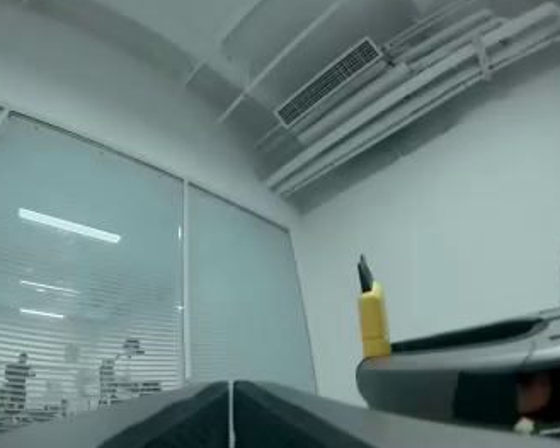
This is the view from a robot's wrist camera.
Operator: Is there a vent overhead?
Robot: Yes, near the ceiling pipes.
Operator: Please tell me the depth of the surface at (x=339, y=184) as seen from the camera.
Robot: About 2.47 m.
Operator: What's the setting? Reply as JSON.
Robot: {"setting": "indoor room with white walls, large glass panels with blinds, and exposed ceiling pipes"}
Operator: Which lies at a shorter distance from the camera: the surface at (x=230, y=178) or the knife @ (x=371, y=319)?
Robot: The knife @ (x=371, y=319).
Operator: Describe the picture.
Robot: A tilted, upward view of a room shows a yellow object with a dark tip beside a dark, glossy rounded object, with glass panels on the left and pipes and a vent on the ceiling.
